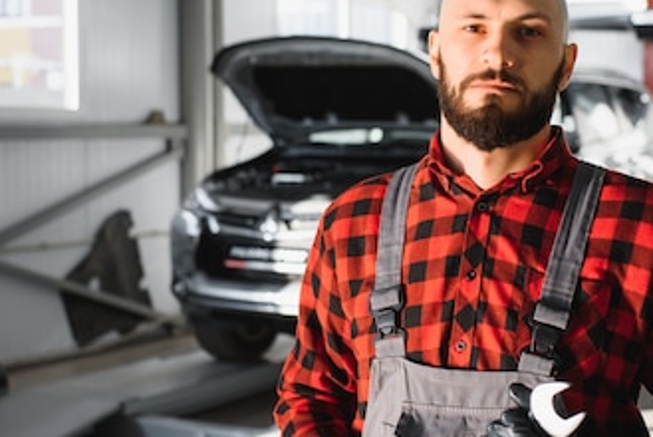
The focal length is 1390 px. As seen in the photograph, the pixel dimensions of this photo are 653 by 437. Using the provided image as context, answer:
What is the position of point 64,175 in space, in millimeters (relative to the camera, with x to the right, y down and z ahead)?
(-1810, -294, 9592)

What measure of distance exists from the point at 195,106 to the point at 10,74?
63.5 inches

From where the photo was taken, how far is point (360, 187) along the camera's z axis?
6.45 ft

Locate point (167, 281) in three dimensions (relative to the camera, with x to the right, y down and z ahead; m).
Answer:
(-1.21, 0.48, 10.59)

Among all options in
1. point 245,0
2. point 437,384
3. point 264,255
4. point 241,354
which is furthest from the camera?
point 245,0

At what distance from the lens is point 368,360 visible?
1.87 meters

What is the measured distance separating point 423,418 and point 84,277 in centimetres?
826

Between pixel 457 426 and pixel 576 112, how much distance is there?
7.05m

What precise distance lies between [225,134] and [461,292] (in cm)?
934

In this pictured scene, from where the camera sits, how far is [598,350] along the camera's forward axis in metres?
1.75

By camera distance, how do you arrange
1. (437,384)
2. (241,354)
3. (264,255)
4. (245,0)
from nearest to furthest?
(437,384) → (264,255) → (241,354) → (245,0)

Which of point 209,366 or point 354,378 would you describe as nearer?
point 354,378

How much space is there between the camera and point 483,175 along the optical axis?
72.1 inches

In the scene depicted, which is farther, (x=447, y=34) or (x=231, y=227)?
(x=231, y=227)

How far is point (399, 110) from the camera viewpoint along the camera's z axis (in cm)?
760

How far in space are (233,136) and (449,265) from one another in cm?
957

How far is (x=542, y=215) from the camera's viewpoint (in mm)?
1801

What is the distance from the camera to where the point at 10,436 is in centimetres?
648

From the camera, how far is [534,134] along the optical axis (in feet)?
5.91

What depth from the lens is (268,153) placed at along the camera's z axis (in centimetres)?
800

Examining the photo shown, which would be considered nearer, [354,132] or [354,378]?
[354,378]

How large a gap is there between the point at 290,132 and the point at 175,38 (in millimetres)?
3016

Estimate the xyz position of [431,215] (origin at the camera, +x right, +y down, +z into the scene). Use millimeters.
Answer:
(140, -4, 1848)
